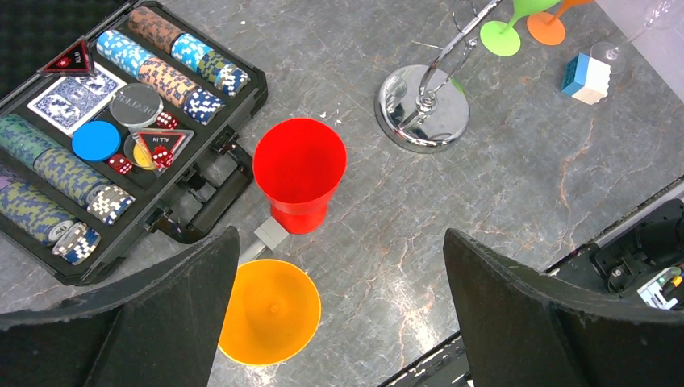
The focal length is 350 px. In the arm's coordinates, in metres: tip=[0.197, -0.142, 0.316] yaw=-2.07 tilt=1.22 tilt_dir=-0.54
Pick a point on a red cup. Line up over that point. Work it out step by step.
Red cup: at (300, 153)
Where the gripper would land: (317, 289)
Gap right in the picture: about -0.025 m
Gap up in the picture: about 0.123 m
Picture right, in the arm's axes = (cos(yaw), sin(yaw)) = (cos(-2.07), sin(-2.07)) = (-0.479, -0.878)
Picture up, in the arm's axes = (-sin(yaw), cos(yaw)) = (0.878, -0.479)
Move = gap right * picture right + gap up * picture up = -0.025 * (-0.479, -0.878) + 0.123 * (0.878, -0.479) = (0.120, -0.037) m
New position = tip + move = (0.197, -0.142) + (0.120, -0.037) = (0.317, -0.179) m
Length of the move = sqrt(0.120^2 + (-0.037)^2) = 0.126 m
Lined up to begin with (within 0.02 m)? 0.126 >= 0.02, so no
